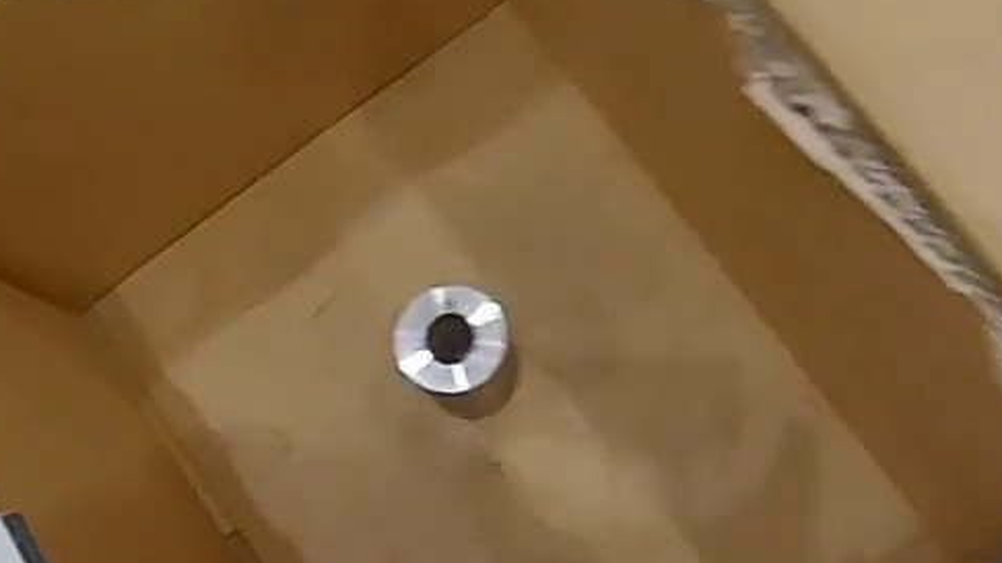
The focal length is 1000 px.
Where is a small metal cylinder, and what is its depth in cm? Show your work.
Location: (448, 345)
Edges: (426, 395), (494, 299)
Apparent span = sqrt((494 - 426)^2 + (395 - 299)^2) = 118 px
Physical span ≈ 4.0 cm
Distance = focal length * physical span / apparent span = 1000 * 4.0 / 118 = 33.9 cm
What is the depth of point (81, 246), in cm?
37.2
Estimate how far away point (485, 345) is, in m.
0.340
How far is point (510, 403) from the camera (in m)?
0.384
